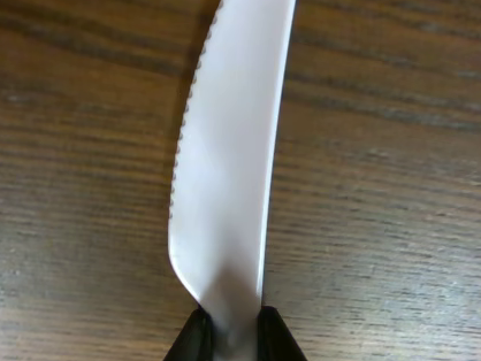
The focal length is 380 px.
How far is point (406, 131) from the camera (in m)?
0.086
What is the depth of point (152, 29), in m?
0.075
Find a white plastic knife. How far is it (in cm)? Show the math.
Location: (222, 169)
Edge pixels: (173, 186), (268, 195)
Apparent size = sqrt((268 - 173)^2 + (195 - 186)^2) = 95 px
True size ≈ 2.1 cm
Depth = focal length * true size / apparent size = 380 * 2.1 / 95 = 8.4 cm
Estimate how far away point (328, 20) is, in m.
0.077
